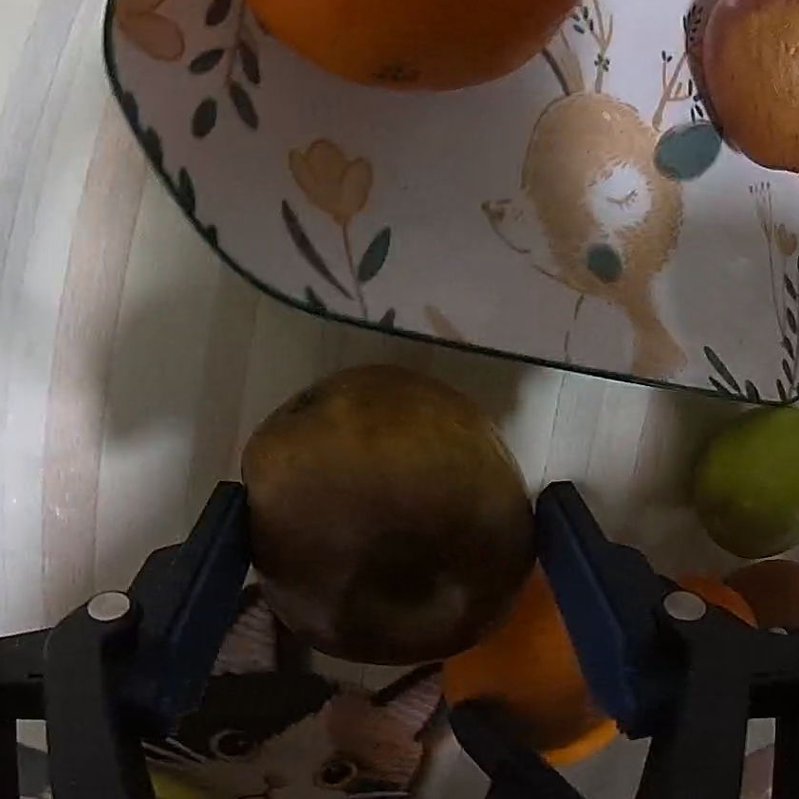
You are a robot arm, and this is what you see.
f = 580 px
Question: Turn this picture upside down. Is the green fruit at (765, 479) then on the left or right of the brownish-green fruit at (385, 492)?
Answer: left

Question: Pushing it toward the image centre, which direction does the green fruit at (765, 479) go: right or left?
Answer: left

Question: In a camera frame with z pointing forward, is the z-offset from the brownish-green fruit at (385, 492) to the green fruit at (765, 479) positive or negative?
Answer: positive

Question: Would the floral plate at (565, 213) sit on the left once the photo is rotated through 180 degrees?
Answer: yes

